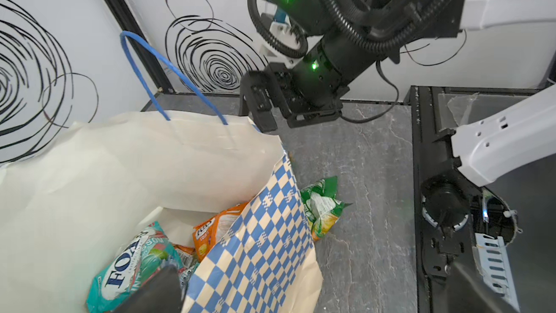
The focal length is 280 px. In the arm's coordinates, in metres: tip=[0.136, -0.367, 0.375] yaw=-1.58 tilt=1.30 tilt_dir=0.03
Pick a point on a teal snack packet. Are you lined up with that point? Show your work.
Teal snack packet: pixel (150, 252)
Going straight down, the gripper lands: below the picture
Offset right in the picture ≈ -0.256 m
Offset up in the picture ≈ 0.133 m
Picture right, in the arm's axes = (cos(yaw), sin(yaw)) = (cos(-1.58), sin(-1.58)) = (-0.009, -1.000)
Picture up, in the arm's axes = (-sin(yaw), cos(yaw)) = (1.000, -0.009)
Move = offset right × picture right + offset up × picture up = -0.256 × (-0.009, -1.000) + 0.133 × (1.000, -0.009) = (0.135, 0.255) m
Goal = tip + move = (0.136, -0.367) + (0.135, 0.255) = (0.271, -0.112) m
Length of the move = √(0.135² + 0.255²) = 0.289 m
Lined up (within 0.02 m)? 0.289 ≥ 0.02, so no
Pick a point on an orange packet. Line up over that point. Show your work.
Orange packet: pixel (212, 229)
Going straight down, the gripper lands: below the picture
Offset right in the picture ≈ -0.170 m
Offset up in the picture ≈ 0.152 m
Picture right, in the arm's axes = (cos(yaw), sin(yaw)) = (cos(-1.58), sin(-1.58)) = (-0.009, -1.000)
Picture up, in the arm's axes = (-sin(yaw), cos(yaw)) = (1.000, -0.009)
Move = offset right × picture right + offset up × picture up = -0.170 × (-0.009, -1.000) + 0.152 × (1.000, -0.009) = (0.154, 0.169) m
Goal = tip + move = (0.136, -0.367) + (0.154, 0.169) = (0.290, -0.198) m
Length of the move = √(0.154² + 0.169²) = 0.229 m
Lined up already (within 0.02 m)? 0.229 ≥ 0.02, so no
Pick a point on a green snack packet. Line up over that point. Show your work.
Green snack packet: pixel (322, 207)
Going straight down, the gripper lands: below the picture
Offset right in the picture ≈ -0.026 m
Offset up in the picture ≈ 0.208 m
Picture right, in the arm's axes = (cos(yaw), sin(yaw)) = (cos(-1.58), sin(-1.58)) = (-0.009, -1.000)
Picture up, in the arm's axes = (-sin(yaw), cos(yaw)) = (1.000, -0.009)
Move = offset right × picture right + offset up × picture up = -0.026 × (-0.009, -1.000) + 0.208 × (1.000, -0.009) = (0.208, 0.024) m
Goal = tip + move = (0.136, -0.367) + (0.208, 0.024) = (0.344, -0.343) m
Length of the move = √(0.208² + 0.024²) = 0.209 m
Lined up already (within 0.02 m)? 0.209 ≥ 0.02, so no
